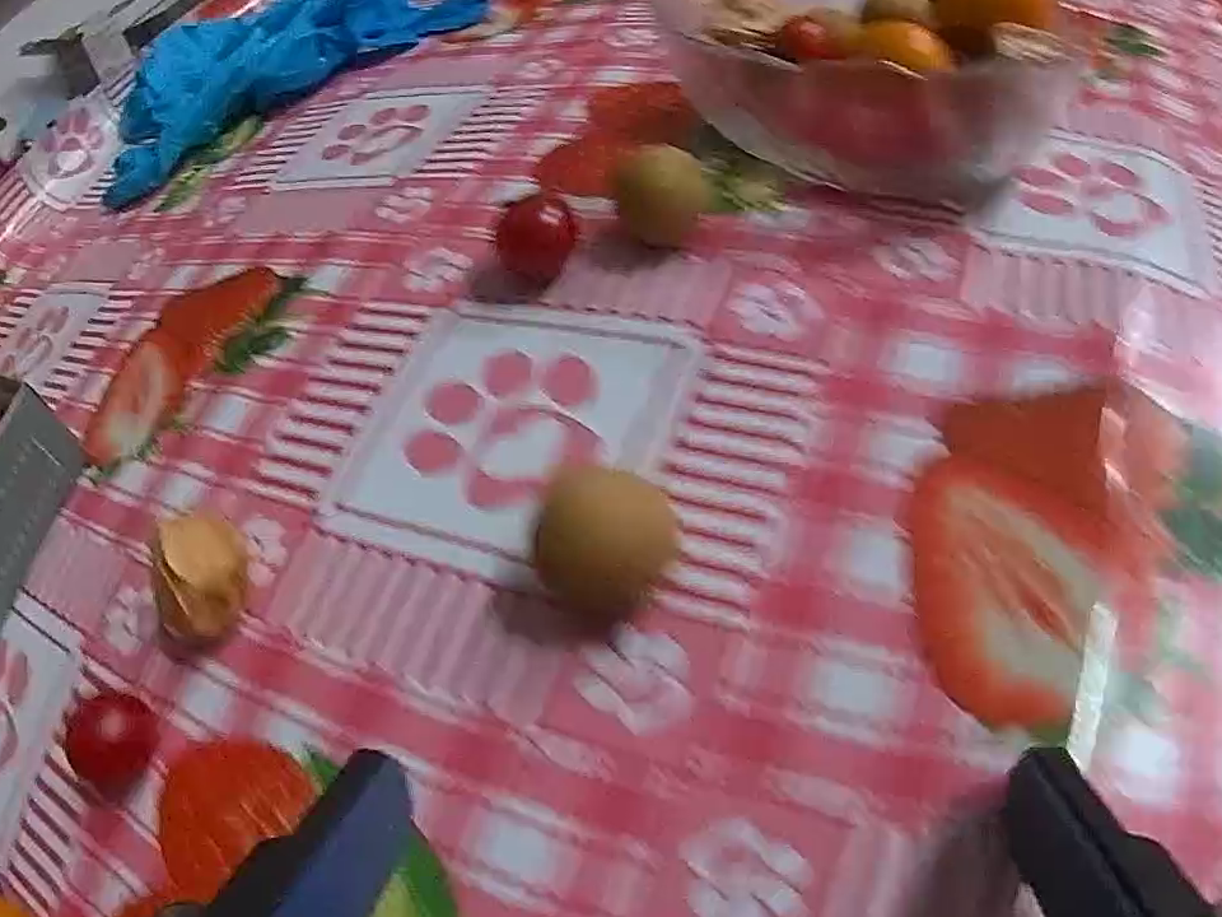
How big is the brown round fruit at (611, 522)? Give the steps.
Actual span ~ 2.8 cm
Endpoints: (553, 602), (644, 478)
Span in the image = sqrt((644 - 553)**2 + (602 - 478)**2) = 154 px
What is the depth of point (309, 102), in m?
0.286
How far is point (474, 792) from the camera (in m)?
0.129
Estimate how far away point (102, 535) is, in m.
0.171
